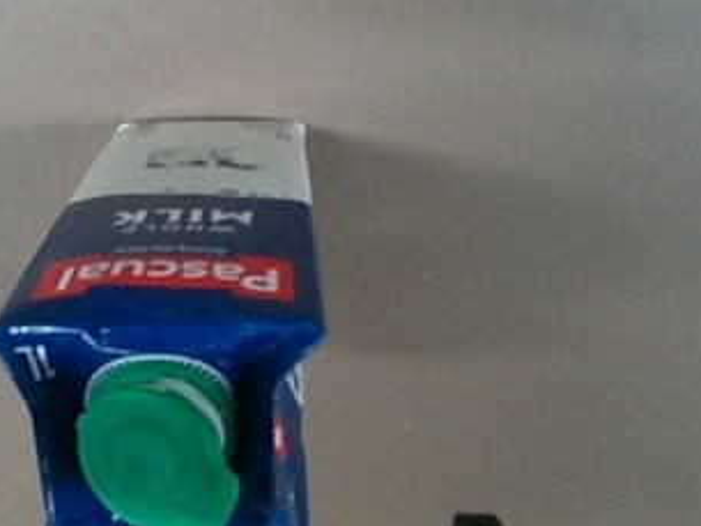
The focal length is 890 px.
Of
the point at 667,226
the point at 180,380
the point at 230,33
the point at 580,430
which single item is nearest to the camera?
the point at 180,380

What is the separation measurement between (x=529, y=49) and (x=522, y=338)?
0.411 ft

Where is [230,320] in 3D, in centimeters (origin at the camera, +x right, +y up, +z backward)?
(-2.4, -1.1, -17.7)

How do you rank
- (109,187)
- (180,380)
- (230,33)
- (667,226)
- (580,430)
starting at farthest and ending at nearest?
(580,430), (667,226), (230,33), (109,187), (180,380)

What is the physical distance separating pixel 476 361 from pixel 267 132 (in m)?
0.144

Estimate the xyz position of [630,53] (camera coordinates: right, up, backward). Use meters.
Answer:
(0.108, 0.082, -0.359)

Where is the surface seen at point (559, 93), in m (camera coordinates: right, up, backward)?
(0.082, 0.068, -0.362)

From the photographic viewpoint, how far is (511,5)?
34.7cm

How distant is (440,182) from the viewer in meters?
0.370

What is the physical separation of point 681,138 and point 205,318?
10.32 inches

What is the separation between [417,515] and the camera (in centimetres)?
43.0

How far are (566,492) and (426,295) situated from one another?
0.124 m

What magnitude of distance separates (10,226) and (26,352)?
0.202 m

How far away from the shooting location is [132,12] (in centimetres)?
33.1

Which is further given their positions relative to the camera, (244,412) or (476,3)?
(476,3)

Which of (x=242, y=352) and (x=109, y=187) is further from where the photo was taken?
(x=109, y=187)

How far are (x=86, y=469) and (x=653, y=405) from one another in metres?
0.313

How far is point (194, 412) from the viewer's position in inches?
6.59

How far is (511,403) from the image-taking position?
41.2 cm

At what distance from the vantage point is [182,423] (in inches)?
6.54

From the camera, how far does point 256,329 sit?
177 millimetres

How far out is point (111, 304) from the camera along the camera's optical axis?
0.590ft
